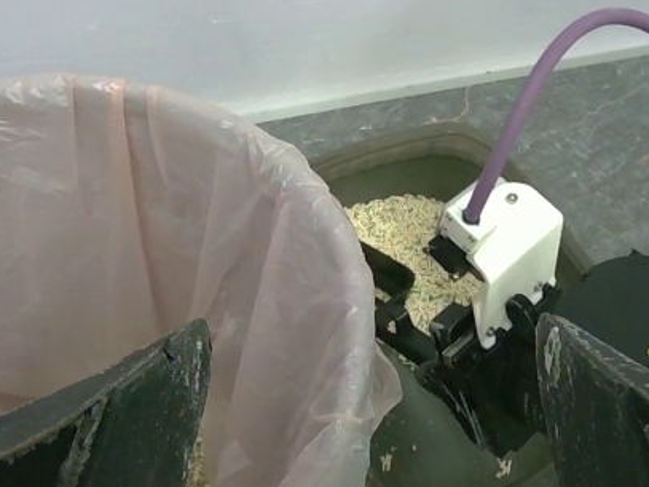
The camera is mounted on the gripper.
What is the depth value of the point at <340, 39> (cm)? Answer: about 65.9 centimetres
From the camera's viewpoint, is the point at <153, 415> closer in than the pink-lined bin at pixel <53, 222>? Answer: yes
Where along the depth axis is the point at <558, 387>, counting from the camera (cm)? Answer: about 12.6 centimetres
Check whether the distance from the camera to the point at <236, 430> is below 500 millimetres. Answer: yes
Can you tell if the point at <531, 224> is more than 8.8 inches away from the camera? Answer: yes
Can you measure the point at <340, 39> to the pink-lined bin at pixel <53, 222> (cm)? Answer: about 42.2 centimetres
